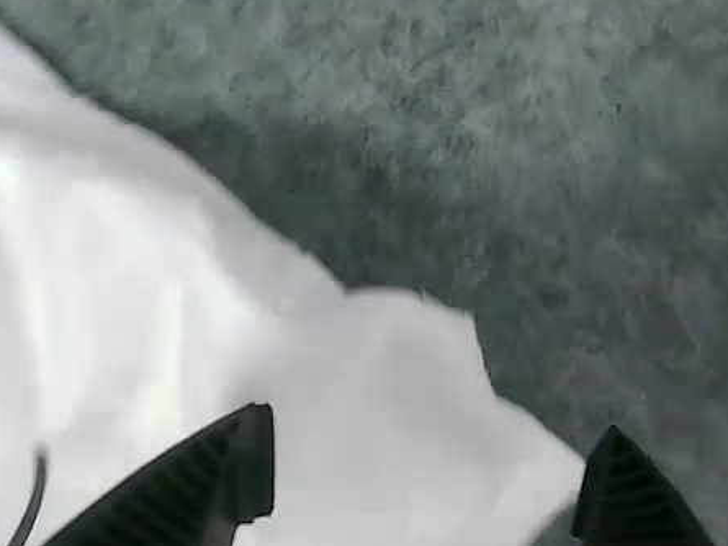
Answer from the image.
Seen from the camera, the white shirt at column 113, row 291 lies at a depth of 174 mm.
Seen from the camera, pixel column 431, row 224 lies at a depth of 182 mm.
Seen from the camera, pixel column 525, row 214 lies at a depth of 184 mm.
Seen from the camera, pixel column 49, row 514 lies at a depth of 184 mm.
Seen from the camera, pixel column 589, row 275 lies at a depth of 189 mm.
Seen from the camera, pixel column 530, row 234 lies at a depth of 185 mm.
